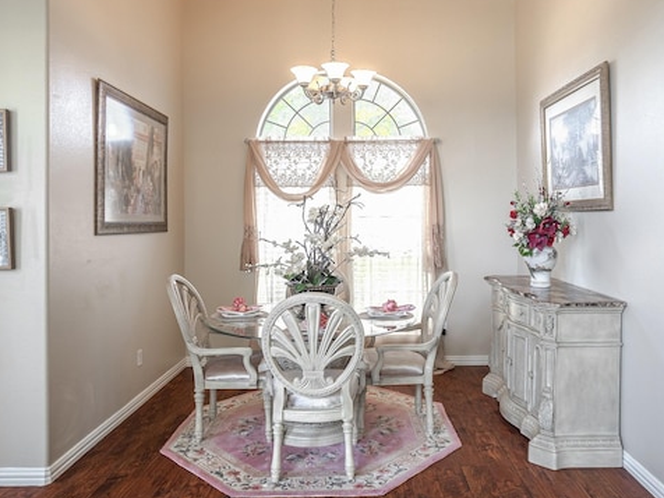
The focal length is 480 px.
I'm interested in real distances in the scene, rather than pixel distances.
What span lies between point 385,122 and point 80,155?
107 inches

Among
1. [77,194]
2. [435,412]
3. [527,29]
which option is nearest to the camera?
[77,194]

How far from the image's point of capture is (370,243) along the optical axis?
4555 millimetres

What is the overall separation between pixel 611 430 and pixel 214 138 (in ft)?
13.0

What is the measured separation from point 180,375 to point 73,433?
5.15 ft

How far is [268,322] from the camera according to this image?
94.0 inches

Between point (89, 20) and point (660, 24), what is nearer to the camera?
point (660, 24)

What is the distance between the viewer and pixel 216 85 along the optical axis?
181 inches

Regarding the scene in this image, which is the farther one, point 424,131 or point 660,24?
point 424,131

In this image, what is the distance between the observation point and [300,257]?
289cm

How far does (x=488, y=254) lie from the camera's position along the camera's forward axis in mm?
4535

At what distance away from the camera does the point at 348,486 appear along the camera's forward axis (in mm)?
2513

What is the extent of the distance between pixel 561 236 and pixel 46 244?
9.93 feet

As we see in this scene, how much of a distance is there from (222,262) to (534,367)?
296cm

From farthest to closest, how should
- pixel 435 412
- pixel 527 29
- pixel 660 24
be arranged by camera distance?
pixel 527 29
pixel 435 412
pixel 660 24

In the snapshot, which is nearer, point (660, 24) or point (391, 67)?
point (660, 24)

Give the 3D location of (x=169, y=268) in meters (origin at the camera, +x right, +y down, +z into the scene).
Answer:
(-1.43, 0.17, 4.32)

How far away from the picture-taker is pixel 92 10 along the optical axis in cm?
301

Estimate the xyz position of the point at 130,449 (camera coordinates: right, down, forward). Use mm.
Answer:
(-1217, 1215, 3005)

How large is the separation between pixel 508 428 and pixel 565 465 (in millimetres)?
539

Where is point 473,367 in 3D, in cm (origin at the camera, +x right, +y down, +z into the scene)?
(135, 112, 452)

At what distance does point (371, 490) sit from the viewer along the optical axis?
2472 mm

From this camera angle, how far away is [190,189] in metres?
4.65
